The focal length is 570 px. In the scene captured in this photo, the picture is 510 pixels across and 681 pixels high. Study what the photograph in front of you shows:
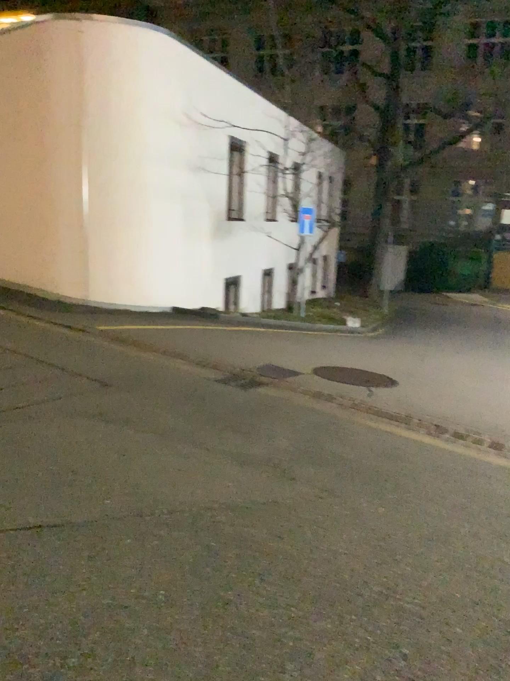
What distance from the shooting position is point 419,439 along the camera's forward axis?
15.2 feet

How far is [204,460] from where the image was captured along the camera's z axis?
3.91m

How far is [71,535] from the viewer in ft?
9.39

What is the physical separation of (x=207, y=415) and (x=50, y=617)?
2.60m

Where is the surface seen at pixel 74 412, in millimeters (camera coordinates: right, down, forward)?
(-1456, 642, 4582)

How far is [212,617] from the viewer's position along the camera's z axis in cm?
237

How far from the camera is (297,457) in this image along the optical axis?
409cm

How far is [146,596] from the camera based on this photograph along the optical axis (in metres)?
2.46

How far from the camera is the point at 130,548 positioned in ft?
9.16

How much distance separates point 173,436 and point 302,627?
7.06 feet

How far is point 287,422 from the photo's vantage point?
480cm

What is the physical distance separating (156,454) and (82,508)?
86cm

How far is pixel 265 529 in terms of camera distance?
3.08 m

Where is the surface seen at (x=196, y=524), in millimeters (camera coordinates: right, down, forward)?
(-311, 1035, 3068)

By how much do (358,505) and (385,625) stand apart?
1.04 meters

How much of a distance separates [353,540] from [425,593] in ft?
1.60

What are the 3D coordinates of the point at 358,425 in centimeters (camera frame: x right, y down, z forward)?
(90, 79, 485)

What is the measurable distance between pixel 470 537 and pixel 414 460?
1.04m
